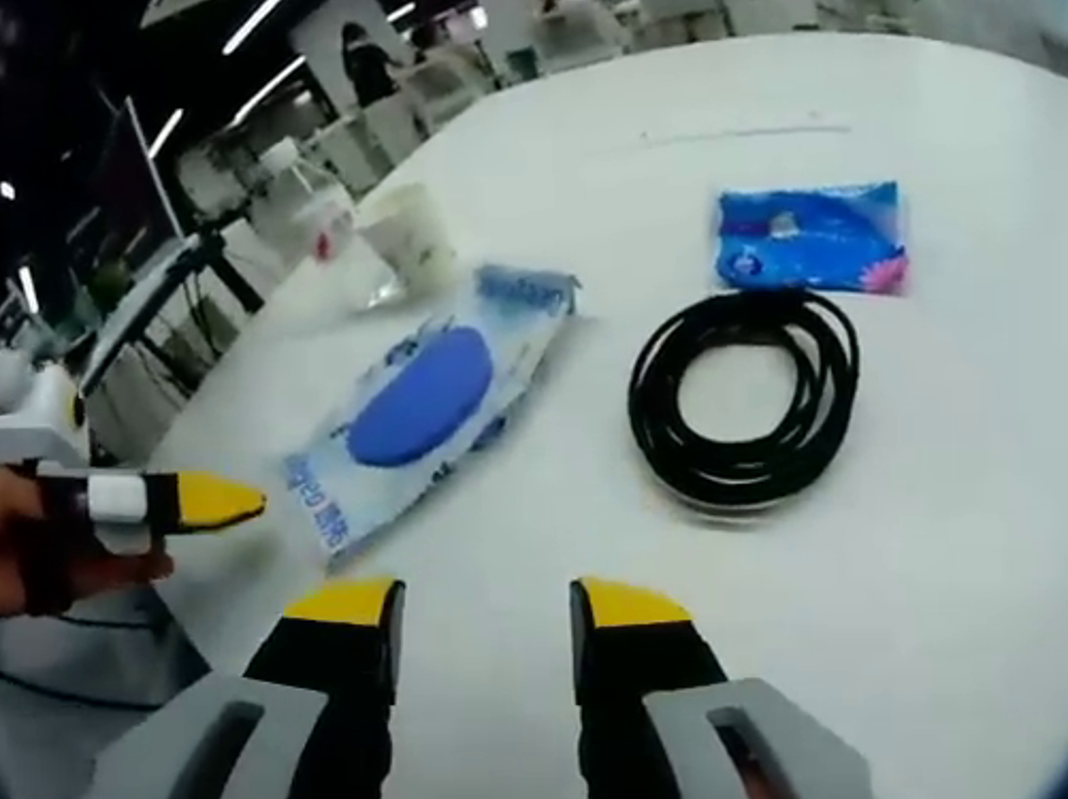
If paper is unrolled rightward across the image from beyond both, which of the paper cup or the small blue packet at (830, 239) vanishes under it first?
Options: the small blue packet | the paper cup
the paper cup
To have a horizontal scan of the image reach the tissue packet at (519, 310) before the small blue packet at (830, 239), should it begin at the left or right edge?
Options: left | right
left
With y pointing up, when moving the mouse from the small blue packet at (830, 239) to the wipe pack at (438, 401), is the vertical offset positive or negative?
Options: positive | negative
negative
